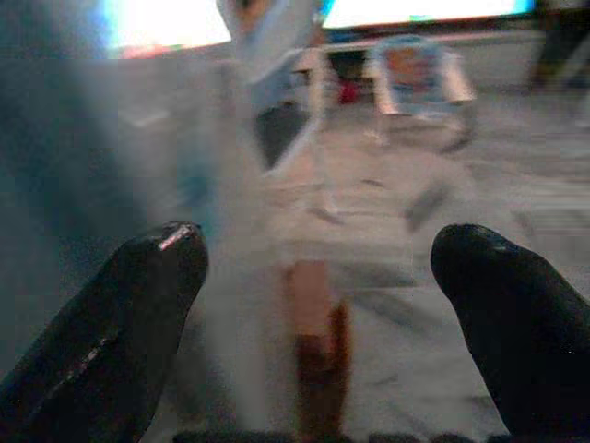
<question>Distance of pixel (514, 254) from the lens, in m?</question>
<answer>Depth: 0.08 m.</answer>
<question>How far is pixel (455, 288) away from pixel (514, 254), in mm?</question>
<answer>That's roughly 19 mm.</answer>
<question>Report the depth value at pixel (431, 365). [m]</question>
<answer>0.89 m, roughly.</answer>
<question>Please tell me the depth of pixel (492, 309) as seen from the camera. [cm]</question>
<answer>Estimated at 8 cm.</answer>
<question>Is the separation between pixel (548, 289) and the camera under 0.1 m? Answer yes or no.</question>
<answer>yes</answer>
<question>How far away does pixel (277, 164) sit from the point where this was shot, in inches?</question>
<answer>That's 36 in.</answer>
